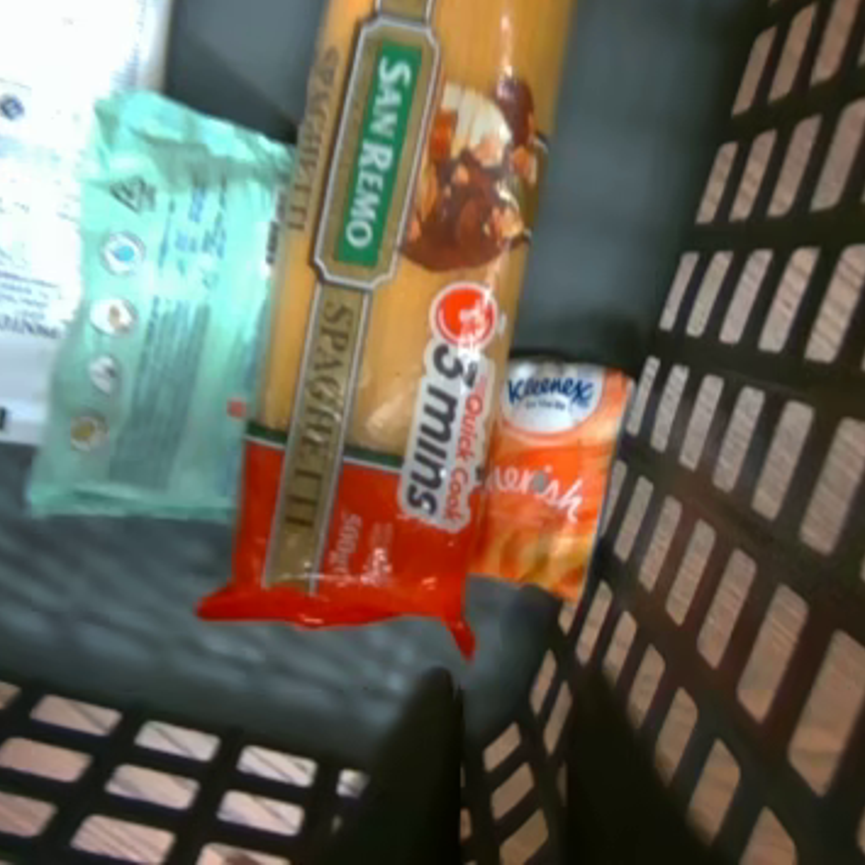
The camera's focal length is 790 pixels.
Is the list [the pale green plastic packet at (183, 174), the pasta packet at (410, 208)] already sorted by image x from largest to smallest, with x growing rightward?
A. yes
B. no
B. no
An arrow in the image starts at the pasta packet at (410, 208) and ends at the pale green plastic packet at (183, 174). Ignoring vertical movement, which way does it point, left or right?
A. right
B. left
B. left
